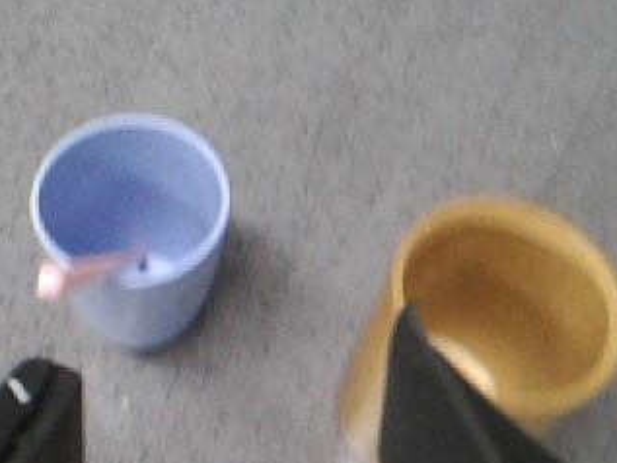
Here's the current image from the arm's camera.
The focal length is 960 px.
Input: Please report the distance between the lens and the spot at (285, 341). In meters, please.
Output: Depth: 0.469 meters.
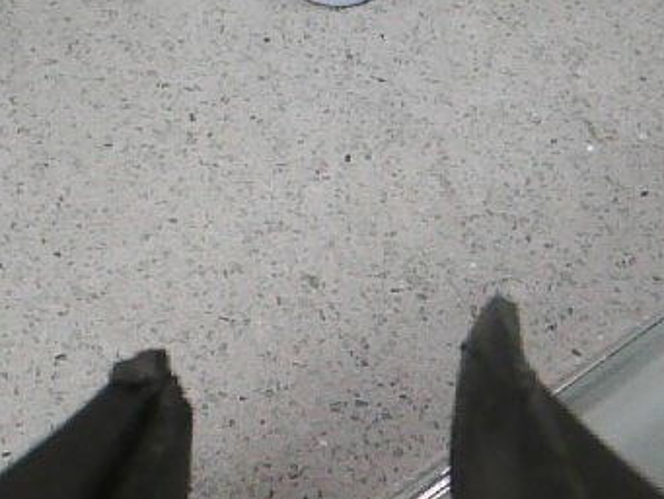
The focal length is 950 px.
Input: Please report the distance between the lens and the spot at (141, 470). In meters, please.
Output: Depth: 0.098 meters.
